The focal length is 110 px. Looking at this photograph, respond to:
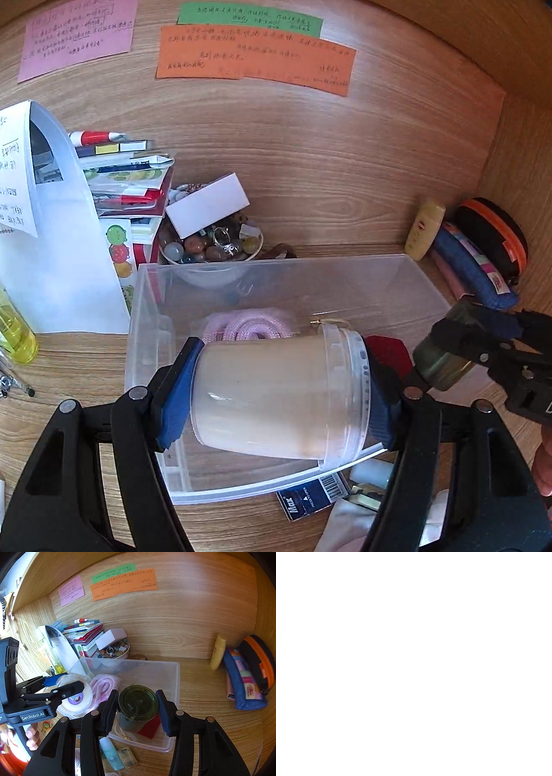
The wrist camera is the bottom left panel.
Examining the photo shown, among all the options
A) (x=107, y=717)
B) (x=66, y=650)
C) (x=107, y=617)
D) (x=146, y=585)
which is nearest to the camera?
(x=107, y=717)

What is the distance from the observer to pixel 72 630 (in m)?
0.285

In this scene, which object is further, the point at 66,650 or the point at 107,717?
the point at 66,650

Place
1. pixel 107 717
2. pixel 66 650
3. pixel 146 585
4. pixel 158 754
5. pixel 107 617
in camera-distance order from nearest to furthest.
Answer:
1. pixel 107 717
2. pixel 158 754
3. pixel 146 585
4. pixel 66 650
5. pixel 107 617

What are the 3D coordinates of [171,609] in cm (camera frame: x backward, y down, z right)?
(-24.3, -15.3, 9.2)

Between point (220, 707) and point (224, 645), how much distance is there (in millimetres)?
151

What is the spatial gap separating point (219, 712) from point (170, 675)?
14.8cm

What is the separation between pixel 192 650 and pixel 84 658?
1.053 feet

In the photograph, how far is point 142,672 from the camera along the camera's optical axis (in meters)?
0.241

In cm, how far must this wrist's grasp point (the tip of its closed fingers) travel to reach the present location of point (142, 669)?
11.0

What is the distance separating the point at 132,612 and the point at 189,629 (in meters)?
0.170

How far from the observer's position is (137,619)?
292mm

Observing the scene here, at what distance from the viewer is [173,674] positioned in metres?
0.218

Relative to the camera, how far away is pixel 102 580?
0.227m

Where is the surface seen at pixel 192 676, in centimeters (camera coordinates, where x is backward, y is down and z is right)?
(-25.9, 2.6, 15.1)

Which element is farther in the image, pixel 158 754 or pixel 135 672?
pixel 135 672

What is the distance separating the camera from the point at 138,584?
22.0cm

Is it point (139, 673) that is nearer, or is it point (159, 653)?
point (139, 673)

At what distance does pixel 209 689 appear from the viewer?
0.215 m

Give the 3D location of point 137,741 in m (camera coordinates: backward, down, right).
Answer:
(-0.161, 0.139, 0.001)

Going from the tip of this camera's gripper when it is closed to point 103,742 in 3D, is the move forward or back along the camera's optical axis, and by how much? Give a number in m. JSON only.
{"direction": "forward", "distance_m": 0.024}

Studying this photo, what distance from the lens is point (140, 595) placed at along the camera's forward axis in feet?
0.789

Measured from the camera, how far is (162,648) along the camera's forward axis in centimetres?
32.9

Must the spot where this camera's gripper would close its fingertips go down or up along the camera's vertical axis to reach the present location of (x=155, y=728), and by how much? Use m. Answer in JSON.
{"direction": "down", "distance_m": 0.077}

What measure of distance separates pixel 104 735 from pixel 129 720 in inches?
1.42

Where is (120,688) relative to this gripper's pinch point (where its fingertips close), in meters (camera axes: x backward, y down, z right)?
(-0.139, 0.019, -0.041)

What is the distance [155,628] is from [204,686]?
211 mm
